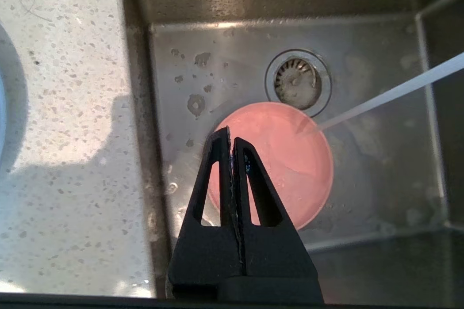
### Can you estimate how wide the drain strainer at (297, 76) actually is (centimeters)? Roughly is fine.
11

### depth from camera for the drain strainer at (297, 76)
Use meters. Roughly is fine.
0.47

